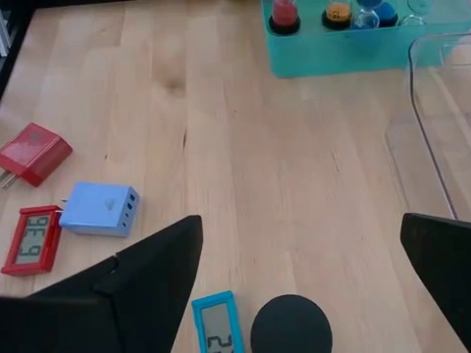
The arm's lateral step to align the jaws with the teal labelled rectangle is 6 centimetres left.
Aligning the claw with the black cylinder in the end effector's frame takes 0 centimetres left and 9 centimetres down.
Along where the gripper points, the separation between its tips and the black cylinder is 5 centimetres.
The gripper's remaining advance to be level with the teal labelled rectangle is 10 centimetres.
